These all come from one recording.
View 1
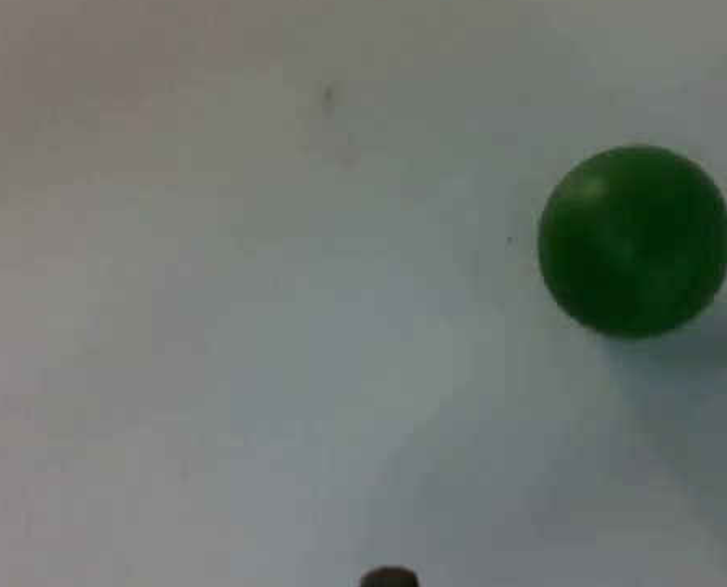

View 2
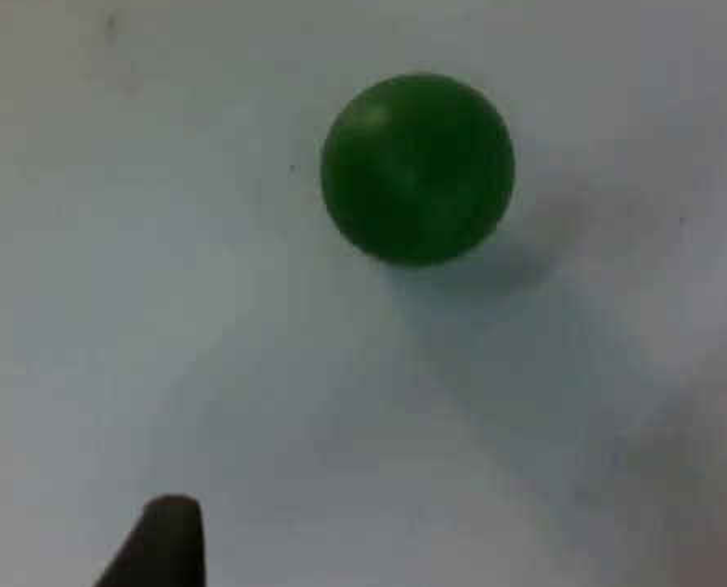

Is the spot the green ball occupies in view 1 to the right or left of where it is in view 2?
Right

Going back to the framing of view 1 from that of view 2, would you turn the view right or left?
Left

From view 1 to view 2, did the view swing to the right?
Yes

